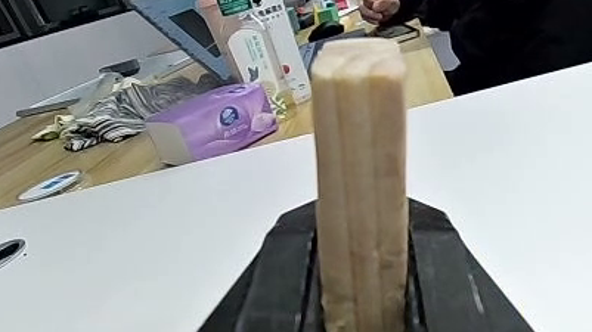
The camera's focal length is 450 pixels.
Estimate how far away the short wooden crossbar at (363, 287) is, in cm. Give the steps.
Physical span ≈ 1.3 cm
Opposite edges: (322, 288), (405, 286)
Span in pixels = √((405 − 322)² + (288 − 286)²) = 83 px
Distance = focal length × physical span / span in pixels = 450 × 1.3 / 83 = 7.0 cm
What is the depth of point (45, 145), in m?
0.875
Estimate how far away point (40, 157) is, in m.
0.782
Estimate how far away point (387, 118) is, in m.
0.064
